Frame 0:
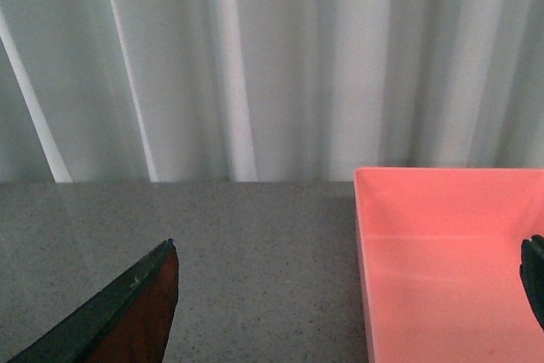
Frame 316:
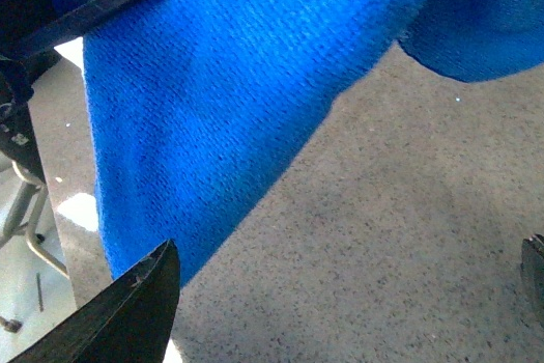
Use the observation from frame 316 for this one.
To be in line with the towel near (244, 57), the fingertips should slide 0.026 meters to the left.
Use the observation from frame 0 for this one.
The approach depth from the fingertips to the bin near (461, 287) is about 0.258 meters.
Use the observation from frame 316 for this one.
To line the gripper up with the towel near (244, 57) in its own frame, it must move 0.035 meters up.
